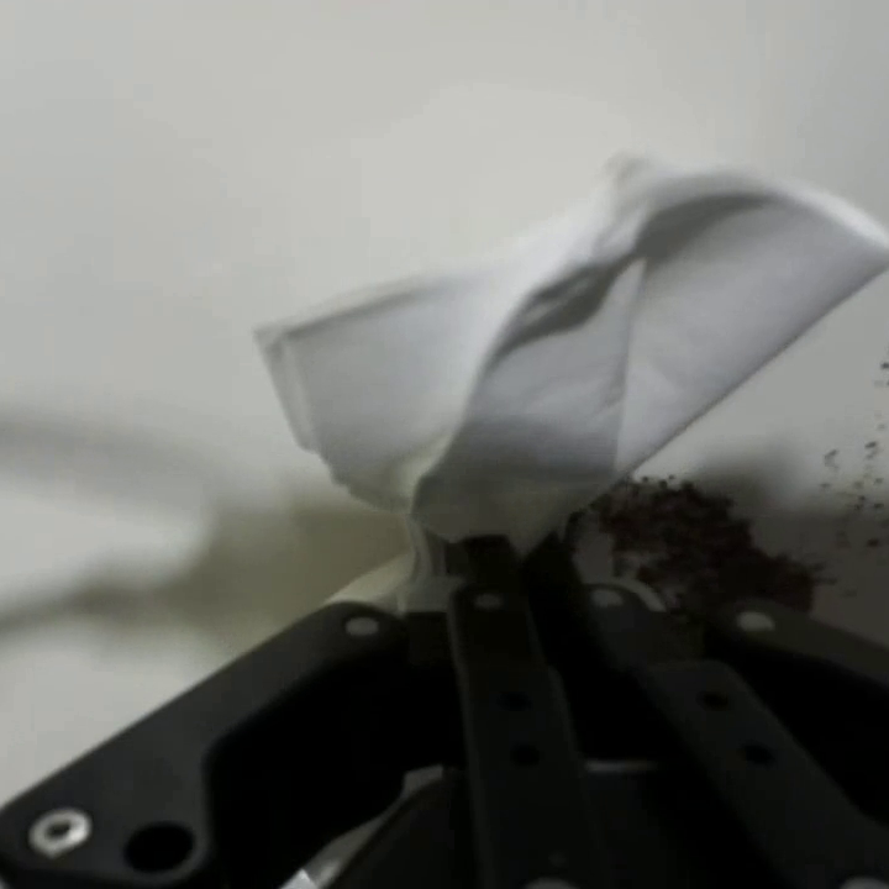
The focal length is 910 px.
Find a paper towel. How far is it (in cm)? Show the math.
Location: (529, 369)
Edge pixels: (330, 468), (870, 217)
Span in the image = sqrt((870 - 330)**2 + (468 - 217)**2) = 595 px
True span ~ 9.2 cm
Depth = focal length * true span / span in the image = 910 * 9.2 / 595 = 14.1 cm
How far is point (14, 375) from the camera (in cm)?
15.4
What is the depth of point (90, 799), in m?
0.090
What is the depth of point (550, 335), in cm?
13.4
